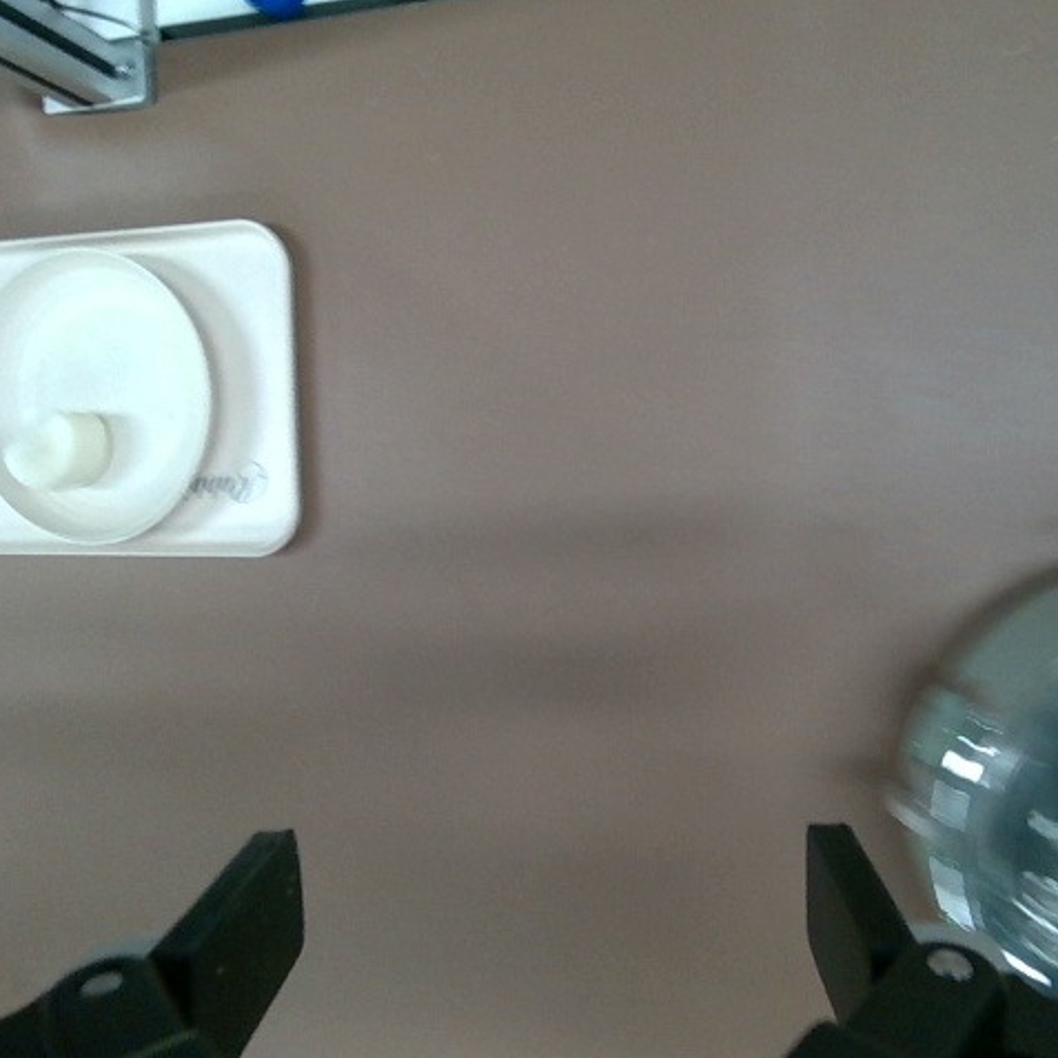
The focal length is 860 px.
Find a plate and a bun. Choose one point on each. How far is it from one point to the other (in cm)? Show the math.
Plate: at (54, 327), depth ≈ 59.5 cm
Bun: at (56, 451), depth ≈ 56.4 cm
Difference across the image ≈ 9.3 cm
Depth difference = 59.5 - 56.4 = 3.1 cm
Total distance = √(difference across the image² + depth difference²) = √(9.3² + 3.1²) = 9.8 cm
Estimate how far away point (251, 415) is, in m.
0.561
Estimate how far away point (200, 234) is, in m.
0.563
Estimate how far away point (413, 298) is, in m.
0.538
